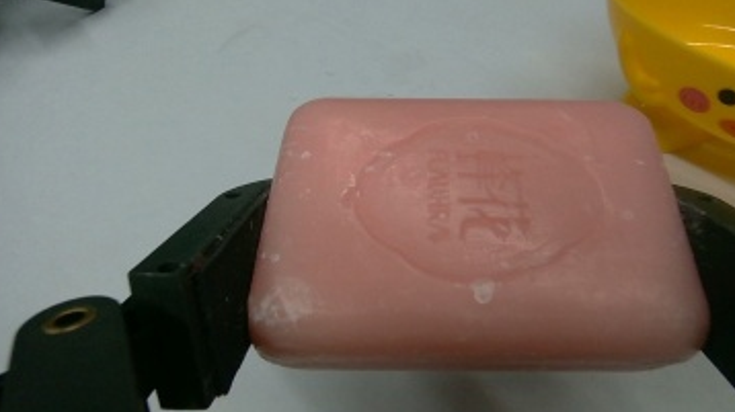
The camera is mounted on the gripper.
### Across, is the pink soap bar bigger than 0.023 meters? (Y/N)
Y

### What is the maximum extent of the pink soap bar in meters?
0.072 meters

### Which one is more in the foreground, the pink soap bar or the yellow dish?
The pink soap bar

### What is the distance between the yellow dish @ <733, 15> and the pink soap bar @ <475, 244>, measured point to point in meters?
0.159 meters

